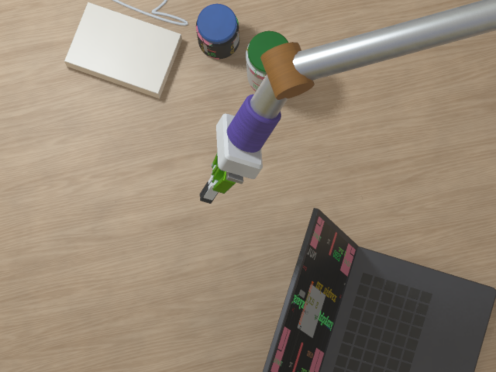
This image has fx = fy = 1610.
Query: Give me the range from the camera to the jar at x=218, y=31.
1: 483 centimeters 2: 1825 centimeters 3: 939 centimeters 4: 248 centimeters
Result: 4
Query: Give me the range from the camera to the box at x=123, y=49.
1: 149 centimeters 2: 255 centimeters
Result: 2
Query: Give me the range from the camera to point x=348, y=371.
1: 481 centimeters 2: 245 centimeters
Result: 2
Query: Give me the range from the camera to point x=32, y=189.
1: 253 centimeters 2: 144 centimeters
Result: 1
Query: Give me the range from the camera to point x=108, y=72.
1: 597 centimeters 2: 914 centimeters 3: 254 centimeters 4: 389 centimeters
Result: 3
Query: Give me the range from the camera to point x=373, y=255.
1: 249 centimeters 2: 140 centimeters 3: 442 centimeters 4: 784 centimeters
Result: 1
